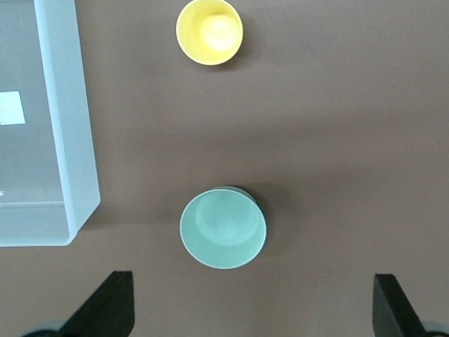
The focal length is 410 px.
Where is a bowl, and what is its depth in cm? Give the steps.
Position in the image: (223, 230)
Endpoints: (185, 247), (261, 210)
Span in pixels = sqrt((261 - 185)^2 + (247 - 210)^2) = 85 px
Real span: about 11.9 cm
Depth = focal length * real span / span in pixels = 410 * 11.9 / 85 = 57.4 cm
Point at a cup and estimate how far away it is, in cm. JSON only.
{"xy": [211, 29], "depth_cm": 54.7}
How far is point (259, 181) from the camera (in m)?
0.599
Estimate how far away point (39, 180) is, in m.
0.598
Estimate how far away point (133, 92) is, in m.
0.568
